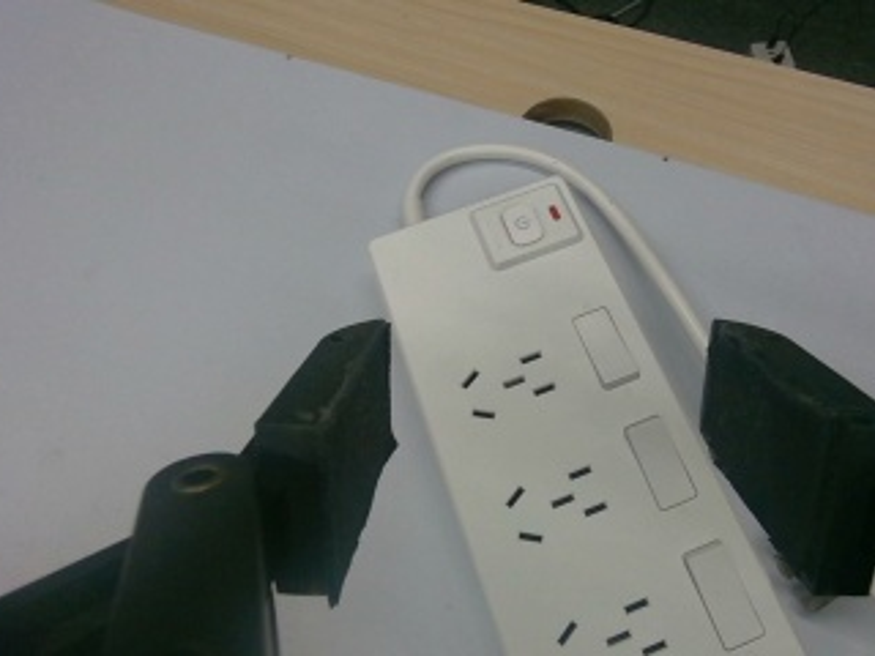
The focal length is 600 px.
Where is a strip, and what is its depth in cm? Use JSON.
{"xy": [572, 452], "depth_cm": 20.2}
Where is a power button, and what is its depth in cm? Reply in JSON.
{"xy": [526, 228], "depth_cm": 23.2}
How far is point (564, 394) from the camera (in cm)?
20.9
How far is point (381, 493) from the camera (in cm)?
22.6
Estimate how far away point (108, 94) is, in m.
0.305
